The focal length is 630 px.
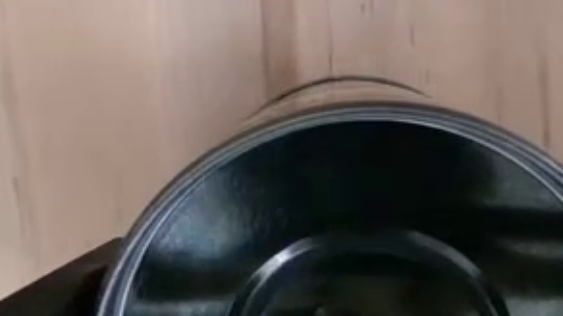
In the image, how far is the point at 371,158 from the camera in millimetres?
79

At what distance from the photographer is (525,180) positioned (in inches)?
3.09

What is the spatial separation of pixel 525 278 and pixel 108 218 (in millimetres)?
144

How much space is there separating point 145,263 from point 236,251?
12 millimetres

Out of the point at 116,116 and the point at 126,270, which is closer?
the point at 126,270

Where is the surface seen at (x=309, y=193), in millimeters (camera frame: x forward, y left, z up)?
(81, -4, -5)

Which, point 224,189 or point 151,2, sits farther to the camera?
point 151,2

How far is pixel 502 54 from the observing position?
17.7 cm

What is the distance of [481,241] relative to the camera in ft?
0.263

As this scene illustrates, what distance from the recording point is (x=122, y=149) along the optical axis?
0.632 feet

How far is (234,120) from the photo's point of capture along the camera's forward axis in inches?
7.40

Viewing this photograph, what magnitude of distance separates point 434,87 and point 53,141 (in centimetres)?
11.7

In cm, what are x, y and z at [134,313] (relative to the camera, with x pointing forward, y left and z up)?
(8.4, 1.9, -2.1)

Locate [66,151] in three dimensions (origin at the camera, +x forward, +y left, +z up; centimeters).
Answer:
(19.5, 6.6, 0.2)

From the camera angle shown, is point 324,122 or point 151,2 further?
point 151,2

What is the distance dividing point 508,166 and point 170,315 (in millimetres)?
49

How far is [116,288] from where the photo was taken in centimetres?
8.2

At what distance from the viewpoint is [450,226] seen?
8.0 centimetres

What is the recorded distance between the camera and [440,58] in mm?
179

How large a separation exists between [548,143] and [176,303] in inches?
5.30

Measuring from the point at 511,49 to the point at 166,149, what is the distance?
10.6 cm
